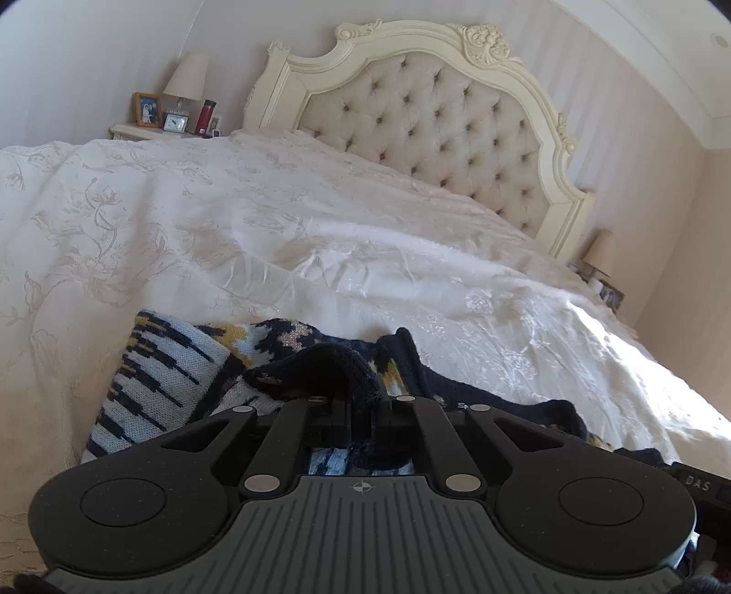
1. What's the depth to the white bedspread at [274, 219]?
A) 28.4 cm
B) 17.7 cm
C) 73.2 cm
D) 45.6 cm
D
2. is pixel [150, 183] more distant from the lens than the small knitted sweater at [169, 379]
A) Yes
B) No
A
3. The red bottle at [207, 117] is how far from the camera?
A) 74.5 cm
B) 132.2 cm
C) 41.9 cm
B
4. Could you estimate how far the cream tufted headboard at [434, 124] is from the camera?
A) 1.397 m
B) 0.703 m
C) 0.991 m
A
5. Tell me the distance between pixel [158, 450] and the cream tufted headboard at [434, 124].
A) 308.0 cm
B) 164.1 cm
B
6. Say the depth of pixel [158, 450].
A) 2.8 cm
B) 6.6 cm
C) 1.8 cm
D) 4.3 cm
B
